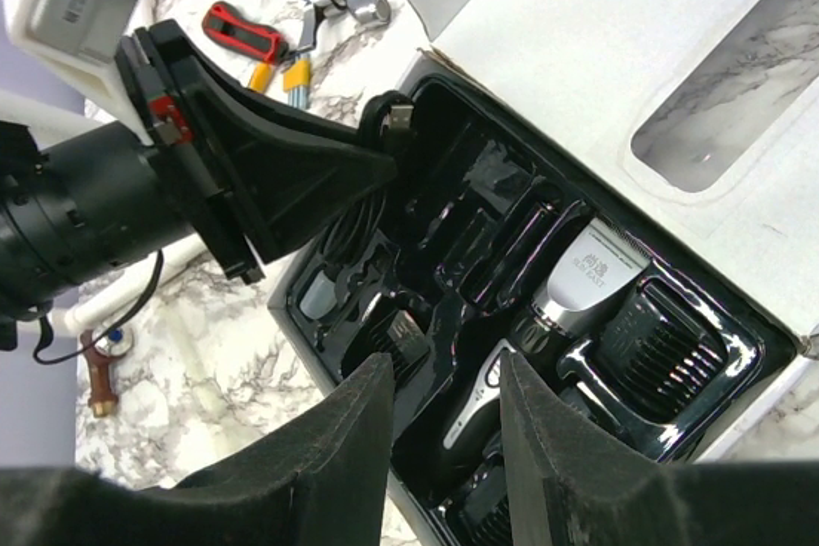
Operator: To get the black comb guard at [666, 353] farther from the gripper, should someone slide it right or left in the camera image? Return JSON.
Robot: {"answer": "right"}
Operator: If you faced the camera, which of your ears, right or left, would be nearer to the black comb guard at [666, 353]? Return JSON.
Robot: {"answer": "left"}
